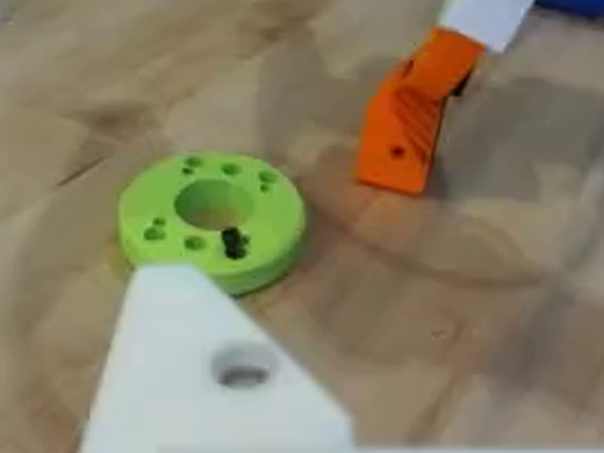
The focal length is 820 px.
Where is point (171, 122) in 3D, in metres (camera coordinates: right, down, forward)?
(-0.075, -0.061, 0.474)

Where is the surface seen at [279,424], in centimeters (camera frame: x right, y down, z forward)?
(-0.3, 2.5, 10.6)

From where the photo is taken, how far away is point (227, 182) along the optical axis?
1.355 feet

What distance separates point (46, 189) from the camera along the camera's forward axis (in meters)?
0.422

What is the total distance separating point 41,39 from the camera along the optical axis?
529mm

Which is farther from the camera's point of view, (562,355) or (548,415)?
(562,355)

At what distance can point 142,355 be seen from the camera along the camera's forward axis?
12.1cm

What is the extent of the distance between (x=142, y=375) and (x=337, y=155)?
0.356m

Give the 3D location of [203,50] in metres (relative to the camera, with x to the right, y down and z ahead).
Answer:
(-0.065, -0.117, 0.538)

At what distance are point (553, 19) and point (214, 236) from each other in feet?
1.249

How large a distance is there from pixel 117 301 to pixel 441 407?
14.8 cm

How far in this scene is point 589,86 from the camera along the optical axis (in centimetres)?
55.1

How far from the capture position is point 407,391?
13.67 inches

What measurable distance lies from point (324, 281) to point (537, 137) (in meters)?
0.191

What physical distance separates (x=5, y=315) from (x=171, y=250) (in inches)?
2.90

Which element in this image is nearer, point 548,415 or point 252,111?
point 548,415

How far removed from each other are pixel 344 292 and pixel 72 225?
5.34 inches

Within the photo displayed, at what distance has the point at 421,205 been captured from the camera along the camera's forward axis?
0.439 metres

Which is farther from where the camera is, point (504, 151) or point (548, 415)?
point (504, 151)

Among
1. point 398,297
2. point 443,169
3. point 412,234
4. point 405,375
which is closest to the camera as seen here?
point 405,375

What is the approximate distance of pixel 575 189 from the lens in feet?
1.514

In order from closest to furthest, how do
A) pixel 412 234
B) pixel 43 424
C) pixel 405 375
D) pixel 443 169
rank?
pixel 43 424
pixel 405 375
pixel 412 234
pixel 443 169

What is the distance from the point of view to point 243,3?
1.943 ft
